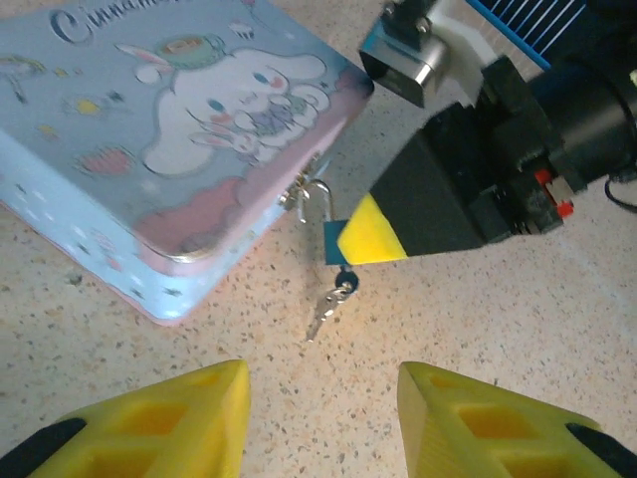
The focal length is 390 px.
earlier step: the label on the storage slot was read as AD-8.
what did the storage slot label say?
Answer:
the storage slot label said AD-8.
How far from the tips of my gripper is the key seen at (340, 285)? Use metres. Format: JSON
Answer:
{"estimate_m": 0.121}
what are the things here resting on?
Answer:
they're on a pale, speckled, stone-like surface.
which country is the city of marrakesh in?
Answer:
marrakesh is in morocco.
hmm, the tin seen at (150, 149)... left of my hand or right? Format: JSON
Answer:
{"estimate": "left"}
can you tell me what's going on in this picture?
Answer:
a black gripper with a yellow tip is at a small padlock with keys hanging from it, next to a decorated box, while two yellow gripper fingers show at the bottom.
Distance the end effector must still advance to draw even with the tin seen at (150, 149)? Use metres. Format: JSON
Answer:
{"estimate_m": 0.079}
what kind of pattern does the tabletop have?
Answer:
it's covered in small dark and brownish speckles on a pale background.
